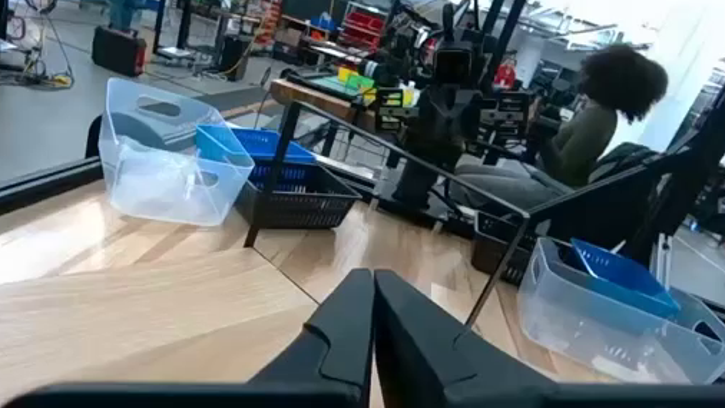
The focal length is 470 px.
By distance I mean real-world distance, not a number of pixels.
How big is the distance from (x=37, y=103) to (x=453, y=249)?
3.670 metres

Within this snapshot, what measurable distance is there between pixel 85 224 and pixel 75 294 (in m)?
0.173

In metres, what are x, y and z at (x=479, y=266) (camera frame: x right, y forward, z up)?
(0.164, 0.663, -0.089)

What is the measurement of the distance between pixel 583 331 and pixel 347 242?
287 mm

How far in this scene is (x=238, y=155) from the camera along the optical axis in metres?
0.538

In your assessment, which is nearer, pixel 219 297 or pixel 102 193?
pixel 219 297

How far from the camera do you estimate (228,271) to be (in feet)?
1.231

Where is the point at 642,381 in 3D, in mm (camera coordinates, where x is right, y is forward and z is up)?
(299, 507, -191)

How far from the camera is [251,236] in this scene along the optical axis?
49.8 centimetres

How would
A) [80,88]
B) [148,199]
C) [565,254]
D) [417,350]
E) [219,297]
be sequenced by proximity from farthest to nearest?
[80,88] > [565,254] > [148,199] > [219,297] > [417,350]

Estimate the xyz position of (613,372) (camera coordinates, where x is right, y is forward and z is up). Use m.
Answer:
(0.270, 0.508, -0.182)

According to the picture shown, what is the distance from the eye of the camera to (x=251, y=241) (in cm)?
49.8

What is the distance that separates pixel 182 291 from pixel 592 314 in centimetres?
41.4

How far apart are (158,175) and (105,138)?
82 mm

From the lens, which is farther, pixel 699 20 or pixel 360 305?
pixel 699 20

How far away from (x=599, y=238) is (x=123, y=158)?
27.60 inches

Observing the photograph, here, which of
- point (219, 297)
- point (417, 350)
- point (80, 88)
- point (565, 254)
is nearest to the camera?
point (417, 350)

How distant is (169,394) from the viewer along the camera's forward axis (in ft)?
0.109

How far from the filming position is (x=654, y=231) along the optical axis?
728mm

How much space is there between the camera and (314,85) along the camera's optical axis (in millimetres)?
1944

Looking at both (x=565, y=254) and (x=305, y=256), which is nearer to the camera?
(x=305, y=256)

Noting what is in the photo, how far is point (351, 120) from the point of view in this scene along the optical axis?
178.6 cm

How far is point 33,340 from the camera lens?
0.798ft
